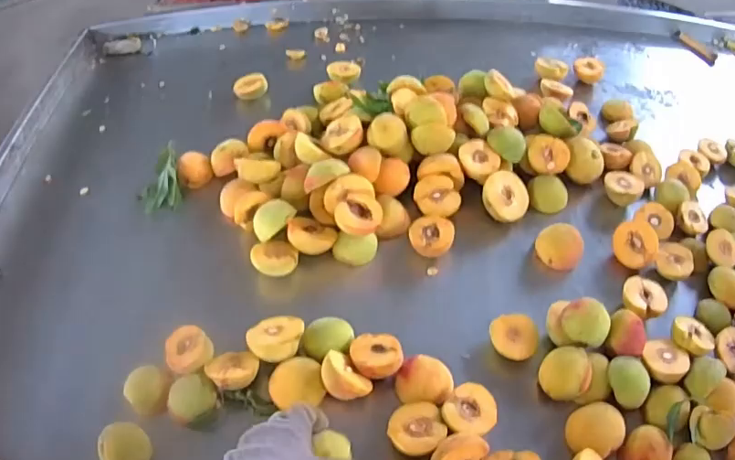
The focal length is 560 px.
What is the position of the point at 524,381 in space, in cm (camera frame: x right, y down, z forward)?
(18.7, 17.3, 62.2)

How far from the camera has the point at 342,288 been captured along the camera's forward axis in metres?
0.719

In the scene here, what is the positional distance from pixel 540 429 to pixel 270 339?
1.053 ft

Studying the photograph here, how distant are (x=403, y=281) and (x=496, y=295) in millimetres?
122

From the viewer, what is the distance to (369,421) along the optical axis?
613 mm

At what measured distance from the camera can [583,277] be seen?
723 mm

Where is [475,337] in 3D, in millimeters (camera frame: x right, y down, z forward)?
(129, 126, 653)

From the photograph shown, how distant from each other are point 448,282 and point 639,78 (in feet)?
2.353

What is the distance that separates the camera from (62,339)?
658mm

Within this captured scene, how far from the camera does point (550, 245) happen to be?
0.719 m

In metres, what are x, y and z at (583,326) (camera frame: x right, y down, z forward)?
(0.247, 0.105, 0.598)

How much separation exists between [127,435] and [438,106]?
0.579 metres

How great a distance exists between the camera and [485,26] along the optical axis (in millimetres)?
1207

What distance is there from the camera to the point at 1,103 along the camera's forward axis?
180.1 centimetres

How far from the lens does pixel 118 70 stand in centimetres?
110.3

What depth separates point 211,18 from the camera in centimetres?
117.1
